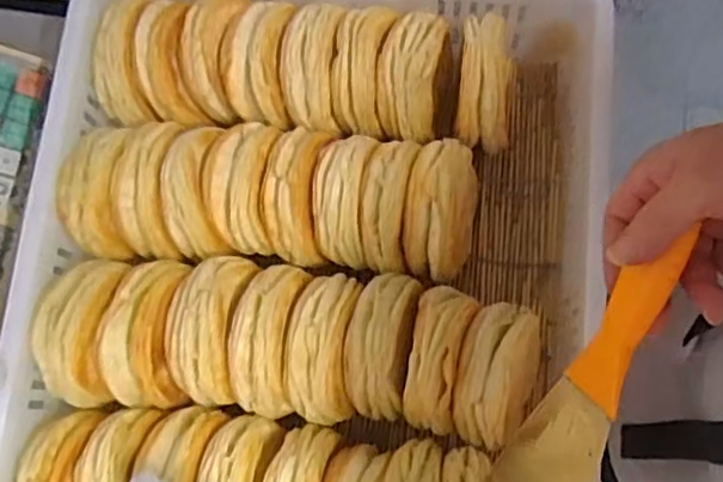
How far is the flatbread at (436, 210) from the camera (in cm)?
55.8
